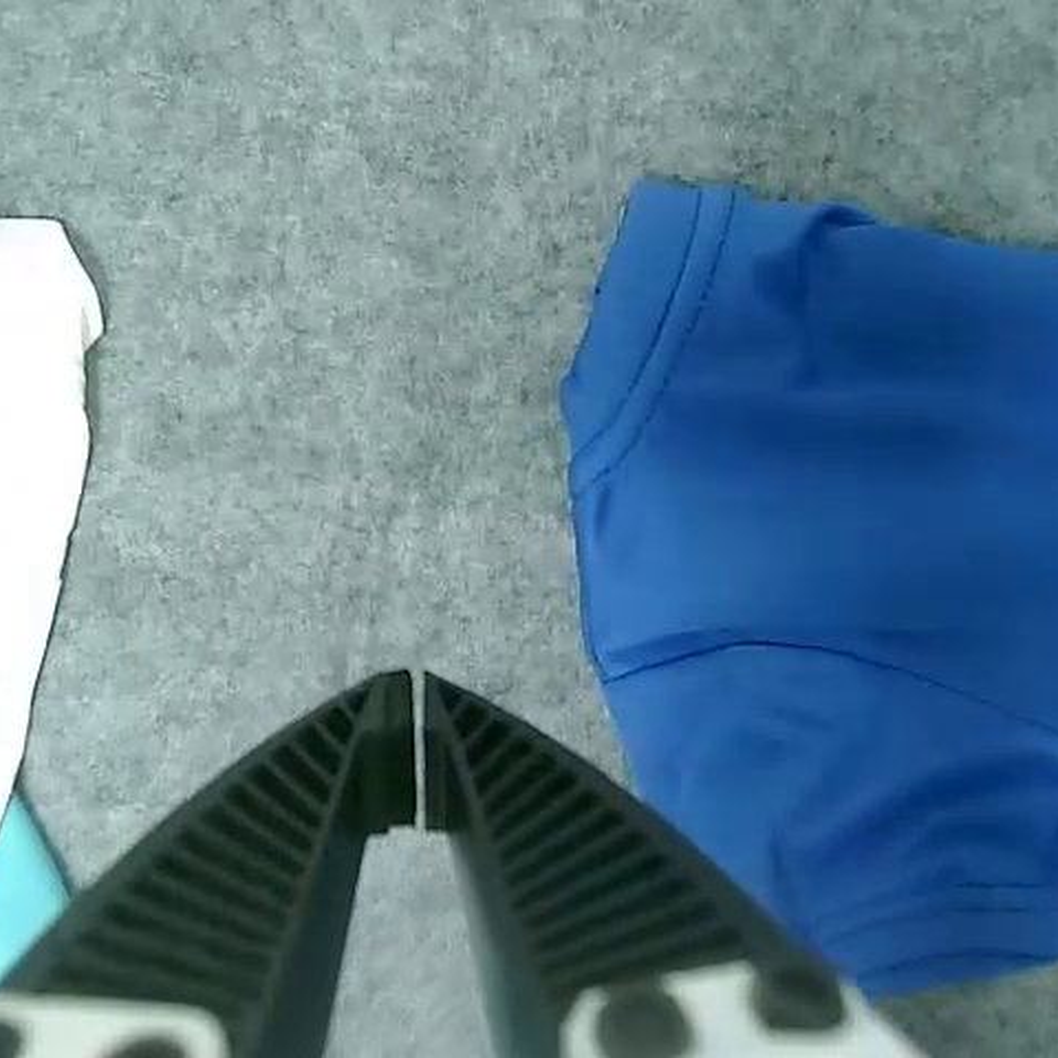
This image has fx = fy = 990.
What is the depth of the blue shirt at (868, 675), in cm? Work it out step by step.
Physical size ≈ 19.7 cm
Endpoints: (868, 214), (868, 990)
Apparent size = 990 - 214 = 776 px
Depth = focal length × physical size / apparent size = 990 × 19.7 / 776 = 25.1 cm
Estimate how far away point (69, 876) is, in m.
0.277
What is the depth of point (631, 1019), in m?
0.072
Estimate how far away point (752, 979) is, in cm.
7.7
